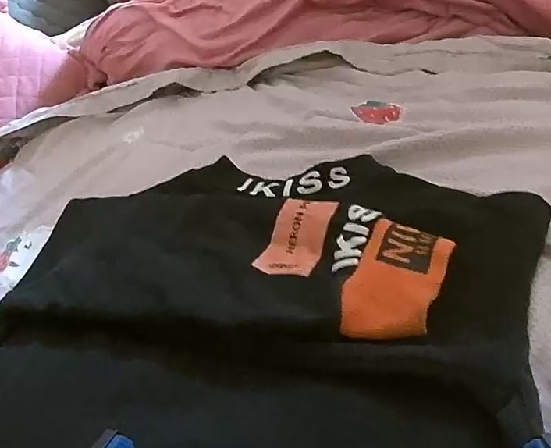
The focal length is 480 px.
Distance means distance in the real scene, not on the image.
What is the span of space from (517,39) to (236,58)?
37.5 centimetres

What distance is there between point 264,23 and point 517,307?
1.813 ft

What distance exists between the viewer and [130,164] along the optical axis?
0.528 meters

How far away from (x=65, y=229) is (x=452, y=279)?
1.090 feet

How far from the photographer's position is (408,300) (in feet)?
0.810

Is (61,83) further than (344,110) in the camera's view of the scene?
Yes

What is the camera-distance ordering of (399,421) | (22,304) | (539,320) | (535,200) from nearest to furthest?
(399,421) < (539,320) < (535,200) < (22,304)

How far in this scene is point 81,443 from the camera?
0.719 ft

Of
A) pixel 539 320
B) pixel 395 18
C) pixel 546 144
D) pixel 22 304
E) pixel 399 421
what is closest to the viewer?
pixel 399 421

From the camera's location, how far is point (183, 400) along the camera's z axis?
0.773 feet

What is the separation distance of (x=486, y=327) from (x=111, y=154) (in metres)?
0.487

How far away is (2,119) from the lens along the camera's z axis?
0.757 metres

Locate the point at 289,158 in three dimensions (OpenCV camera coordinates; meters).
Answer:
(0.013, -0.061, 0.443)

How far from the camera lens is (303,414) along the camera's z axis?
213mm

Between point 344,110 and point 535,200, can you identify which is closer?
point 535,200

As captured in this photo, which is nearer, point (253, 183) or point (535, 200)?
point (535, 200)

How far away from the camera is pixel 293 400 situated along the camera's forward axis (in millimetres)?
222

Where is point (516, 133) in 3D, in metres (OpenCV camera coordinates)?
(0.211, -0.088, 0.386)

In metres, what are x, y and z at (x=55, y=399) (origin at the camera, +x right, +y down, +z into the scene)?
(-0.135, 0.098, 0.251)

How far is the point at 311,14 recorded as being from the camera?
0.641m

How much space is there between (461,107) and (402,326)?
0.968 feet

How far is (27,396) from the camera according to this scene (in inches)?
10.11

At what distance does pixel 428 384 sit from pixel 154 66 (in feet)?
2.139
